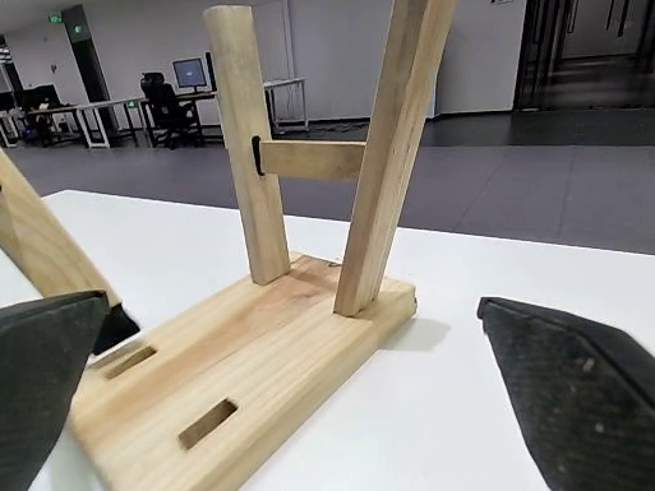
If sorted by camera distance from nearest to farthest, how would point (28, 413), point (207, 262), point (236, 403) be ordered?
point (28, 413), point (236, 403), point (207, 262)

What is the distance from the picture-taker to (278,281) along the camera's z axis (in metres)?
0.34

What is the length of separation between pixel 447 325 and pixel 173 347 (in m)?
0.21

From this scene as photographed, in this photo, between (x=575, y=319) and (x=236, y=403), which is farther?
(x=236, y=403)

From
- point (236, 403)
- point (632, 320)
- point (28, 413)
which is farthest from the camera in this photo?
point (632, 320)

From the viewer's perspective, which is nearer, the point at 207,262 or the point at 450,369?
the point at 450,369

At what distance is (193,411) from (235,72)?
245 millimetres

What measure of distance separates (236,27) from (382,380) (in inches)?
11.00

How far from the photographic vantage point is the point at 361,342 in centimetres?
26.9

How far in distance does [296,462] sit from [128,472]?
0.09 m

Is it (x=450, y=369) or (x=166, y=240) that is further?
(x=166, y=240)

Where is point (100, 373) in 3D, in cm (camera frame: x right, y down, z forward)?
(-15.2, 8.5, 24.2)

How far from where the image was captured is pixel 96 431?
19.9 cm

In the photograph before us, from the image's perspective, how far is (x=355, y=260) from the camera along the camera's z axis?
269mm

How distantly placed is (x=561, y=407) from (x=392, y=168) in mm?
185

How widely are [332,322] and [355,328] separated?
1.8 cm

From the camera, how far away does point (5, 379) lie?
64mm

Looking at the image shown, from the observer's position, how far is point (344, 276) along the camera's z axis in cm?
27.8

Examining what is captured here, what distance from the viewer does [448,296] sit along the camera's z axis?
1.138 ft

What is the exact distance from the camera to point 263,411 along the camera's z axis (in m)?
0.20

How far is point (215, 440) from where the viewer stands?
0.19 m

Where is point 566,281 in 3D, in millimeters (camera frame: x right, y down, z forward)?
(204, 32, 351)

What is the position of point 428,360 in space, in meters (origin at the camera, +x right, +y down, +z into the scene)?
(0.071, 0.081, 0.274)
